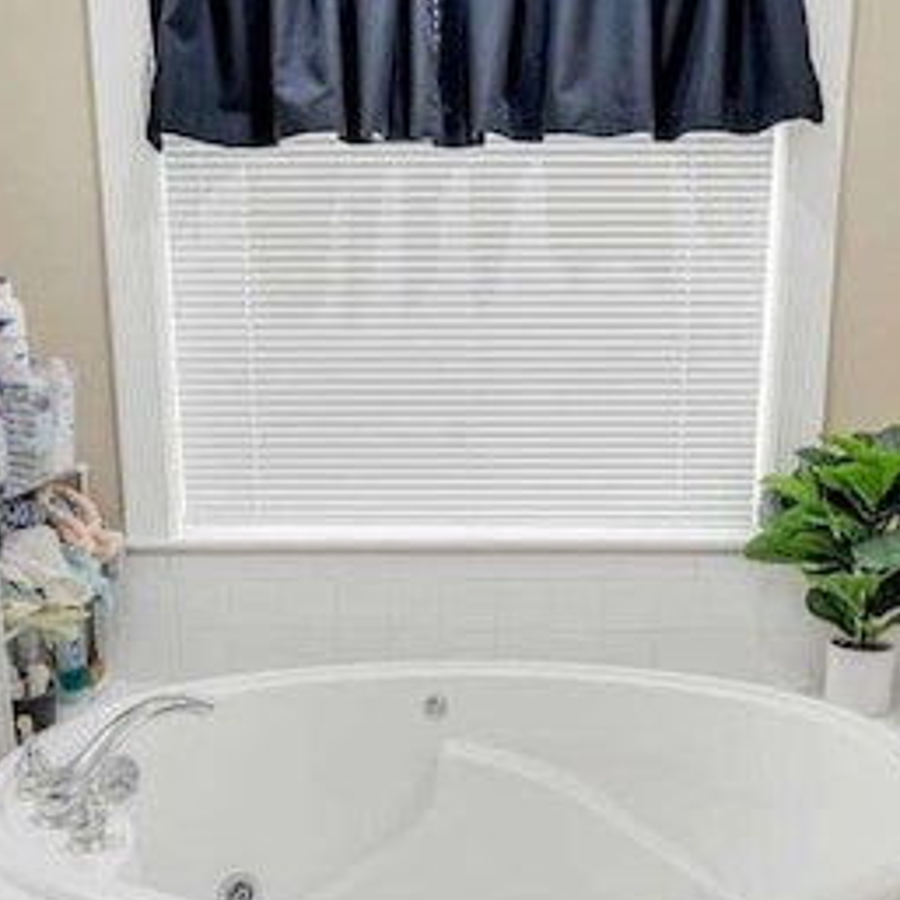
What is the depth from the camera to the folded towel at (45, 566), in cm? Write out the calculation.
Edges: (19, 529), (69, 607)
Real size parallel to the image plane ≈ 15.6 cm
Apparent size = √((69 - 19)² + (607 - 529)²) = 93 px
Focal length ≈ 970 px
Depth = focal length · real size / apparent size = 970 · 15.6 / 93 = 162.7 cm
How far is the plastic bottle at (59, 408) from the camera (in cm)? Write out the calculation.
Edges: (55, 357), (57, 475)
Real size parallel to the image plane ≈ 20.4 cm
Apparent size = √((57 - 55)² + (475 - 357)²) = 118 px
Depth = focal length · real size / apparent size = 970 · 20.4 / 118 = 167.7 cm
